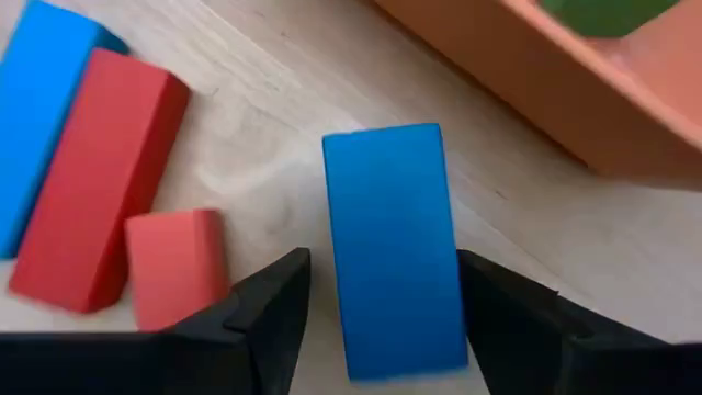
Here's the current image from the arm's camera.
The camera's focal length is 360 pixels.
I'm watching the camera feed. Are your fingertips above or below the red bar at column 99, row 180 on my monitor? In the picture, the fingertips are below the red bar at column 99, row 180.
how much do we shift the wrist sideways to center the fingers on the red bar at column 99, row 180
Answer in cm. For the red bar at column 99, row 180: 8.7 centimeters left.
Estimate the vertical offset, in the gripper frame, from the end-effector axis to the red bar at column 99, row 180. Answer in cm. Move the gripper 2.3 centimeters up.
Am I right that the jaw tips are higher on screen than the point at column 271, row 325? Yes.
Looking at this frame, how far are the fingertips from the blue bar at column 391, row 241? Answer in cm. It measures 2.3 centimeters.
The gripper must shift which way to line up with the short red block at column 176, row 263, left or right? Pretty sure it's left.
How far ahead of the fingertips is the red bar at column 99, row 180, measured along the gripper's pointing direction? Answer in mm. It's 6 millimeters.
